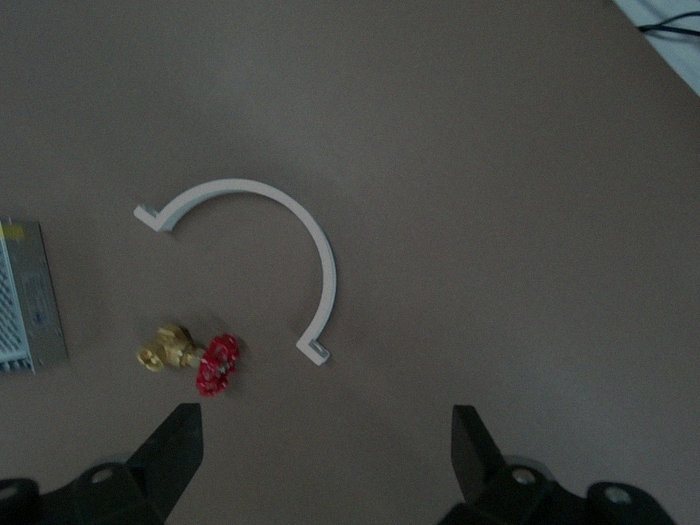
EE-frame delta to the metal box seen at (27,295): Left: 10.3 inches, up: 0.9 inches, forward: 7.5 inches.
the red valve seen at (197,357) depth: 13.6 inches.
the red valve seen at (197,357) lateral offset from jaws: Left: 4.6 inches.
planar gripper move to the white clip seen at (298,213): Left: 1.3 inches, up: 3.6 inches.
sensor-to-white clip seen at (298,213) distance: 13.6 inches.
